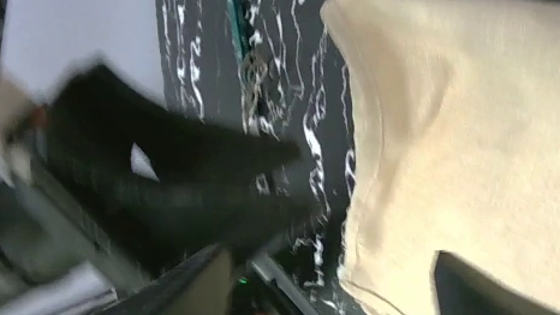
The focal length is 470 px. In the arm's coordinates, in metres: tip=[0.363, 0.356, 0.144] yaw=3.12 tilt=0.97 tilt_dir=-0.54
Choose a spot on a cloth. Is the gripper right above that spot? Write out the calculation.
Cloth: at (535, 132)
Going straight down, the gripper lands at: (547, 162)
Offset right in the picture ≈ -0.008 m
Offset up in the picture ≈ 0.013 m
Picture right, in the arm's axes = (cos(yaw), sin(yaw)) = (cos(3.12), sin(3.12)) = (-1.000, 0.022)
Picture up, in the arm's axes = (-sin(yaw), cos(yaw)) = (-0.022, -1.000)
Move = offset right × picture right + offset up × picture up = -0.008 × (-1.000, 0.022) + 0.013 × (-0.022, -1.000) = (0.008, -0.013) m
Target = tip + move = (0.363, 0.356) + (0.008, -0.013) = (0.371, 0.343) m
Distance to move = √(0.008² + (-0.013)²) = 0.015 m
Lined up (within 0.02 m)? 0.015 < 0.02, so yes
